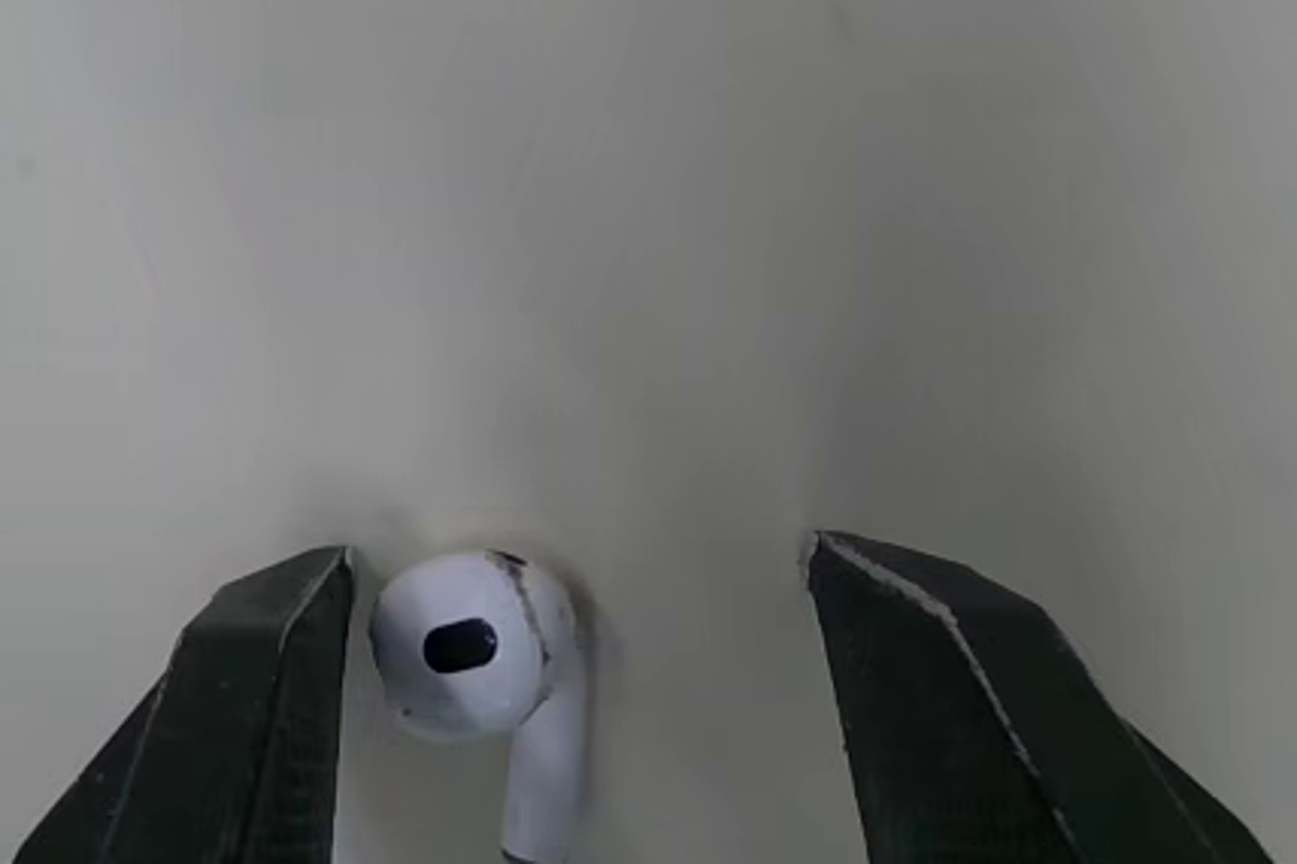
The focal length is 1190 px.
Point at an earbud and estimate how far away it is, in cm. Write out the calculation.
Pixel: (474, 632)
Opposite edges: (421, 736), (586, 686)
Apparent size = √((586 - 421)² + (736 - 686)²) = 172 px
Real size ≈ 1.5 cm
Depth = focal length · real size / apparent size = 1190 · 1.5 / 172 = 10.4 cm
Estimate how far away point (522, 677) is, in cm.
10.1
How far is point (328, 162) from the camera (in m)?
0.10
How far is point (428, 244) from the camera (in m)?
0.10
